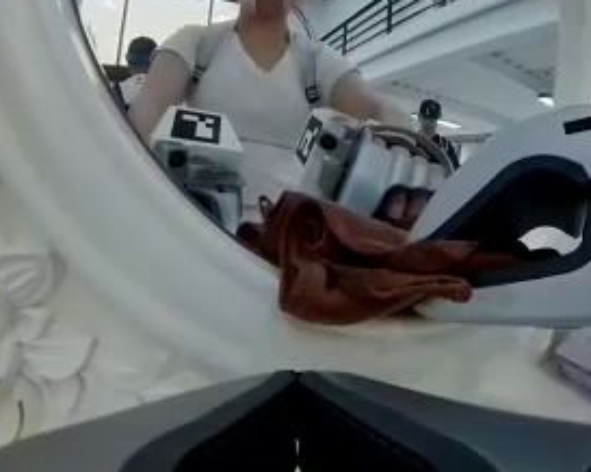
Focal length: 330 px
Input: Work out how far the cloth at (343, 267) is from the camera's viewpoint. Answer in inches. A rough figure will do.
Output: approx. 5 inches
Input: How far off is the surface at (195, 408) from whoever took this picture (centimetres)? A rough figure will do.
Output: approx. 8 centimetres
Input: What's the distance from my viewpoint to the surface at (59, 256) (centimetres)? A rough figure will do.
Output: approx. 11 centimetres
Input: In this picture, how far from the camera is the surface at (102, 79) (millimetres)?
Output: approx. 123 millimetres
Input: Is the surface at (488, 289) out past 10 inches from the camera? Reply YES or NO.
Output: NO
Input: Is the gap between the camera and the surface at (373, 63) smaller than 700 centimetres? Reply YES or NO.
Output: YES
